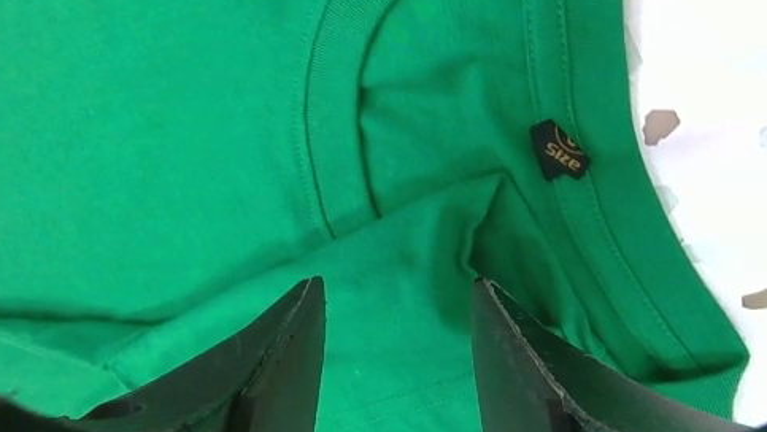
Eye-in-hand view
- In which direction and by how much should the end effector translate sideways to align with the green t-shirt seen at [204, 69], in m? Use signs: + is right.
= -0.068
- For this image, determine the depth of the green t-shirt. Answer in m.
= 0.217
